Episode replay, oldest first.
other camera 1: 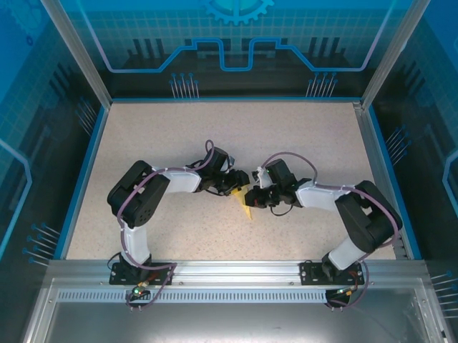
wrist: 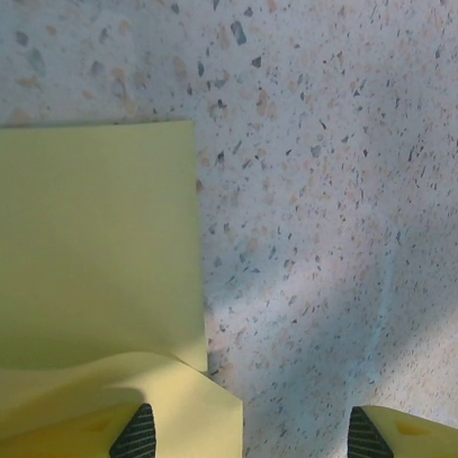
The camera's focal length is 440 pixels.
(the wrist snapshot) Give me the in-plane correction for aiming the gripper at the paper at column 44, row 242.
3.3 cm to the left, then 4.4 cm up
